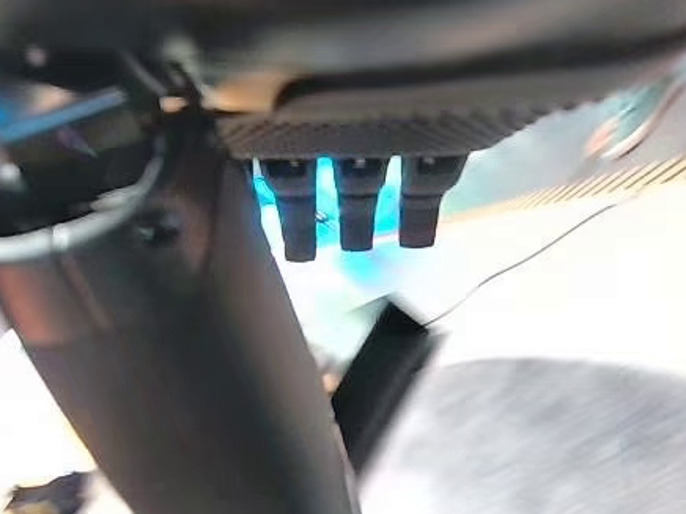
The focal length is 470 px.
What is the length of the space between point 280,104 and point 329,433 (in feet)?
0.185

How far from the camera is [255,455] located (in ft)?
0.217

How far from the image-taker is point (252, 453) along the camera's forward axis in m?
0.066

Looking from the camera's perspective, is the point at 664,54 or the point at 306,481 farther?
the point at 306,481

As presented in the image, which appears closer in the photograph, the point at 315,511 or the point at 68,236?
the point at 68,236

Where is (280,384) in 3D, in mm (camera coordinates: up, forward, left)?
(-19, 67, 9)

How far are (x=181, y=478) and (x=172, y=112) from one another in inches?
1.92

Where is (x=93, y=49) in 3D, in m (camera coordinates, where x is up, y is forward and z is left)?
(0.020, 0.045, 0.024)

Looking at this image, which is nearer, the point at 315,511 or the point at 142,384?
the point at 142,384

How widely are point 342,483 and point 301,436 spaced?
2.3 centimetres

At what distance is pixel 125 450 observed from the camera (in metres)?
0.059

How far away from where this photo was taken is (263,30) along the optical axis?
0.046m

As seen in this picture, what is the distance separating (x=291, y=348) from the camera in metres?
0.070

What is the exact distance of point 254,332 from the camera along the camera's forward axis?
0.201 ft

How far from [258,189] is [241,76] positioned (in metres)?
0.071

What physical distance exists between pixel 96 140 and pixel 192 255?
0.016 metres

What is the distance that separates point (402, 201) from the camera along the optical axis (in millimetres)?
139

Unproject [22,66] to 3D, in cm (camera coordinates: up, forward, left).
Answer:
(1.9, 4.6, 3.2)

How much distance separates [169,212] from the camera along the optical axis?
0.161 feet

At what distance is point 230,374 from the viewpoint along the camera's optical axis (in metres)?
0.059

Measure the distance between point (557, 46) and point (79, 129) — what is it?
50 millimetres
